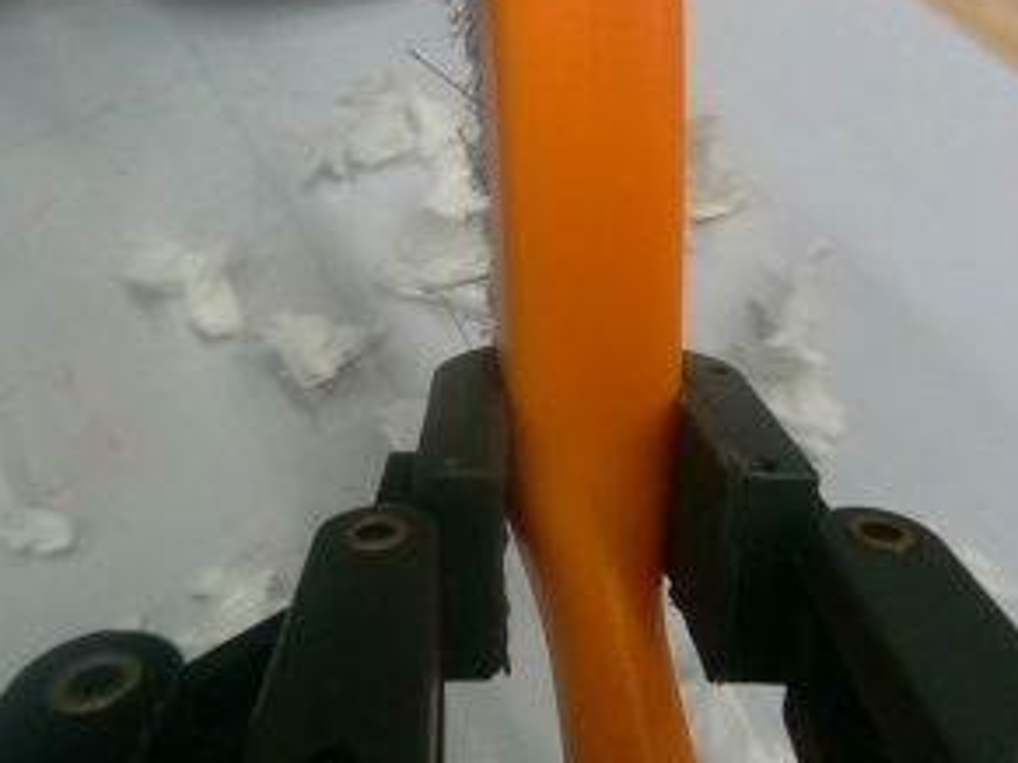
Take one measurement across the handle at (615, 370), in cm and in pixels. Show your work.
Actual size: about 2.1 cm
Edge pixels: (501, 372), (679, 369)
Apparent size = sqrt((679 - 501)^2 + (372 - 369)^2) = 178 px
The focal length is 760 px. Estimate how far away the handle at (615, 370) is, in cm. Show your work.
Distance = focal length * actual size / apparent size = 760 * 2.1 / 178 = 9.0 cm
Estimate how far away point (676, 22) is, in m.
0.08
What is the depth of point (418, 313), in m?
0.26
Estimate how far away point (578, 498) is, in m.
0.09
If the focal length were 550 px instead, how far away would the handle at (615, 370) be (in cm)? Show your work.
Distance = focal length * actual size / apparent size = 550 * 2.1 / 178 = 6.5 cm
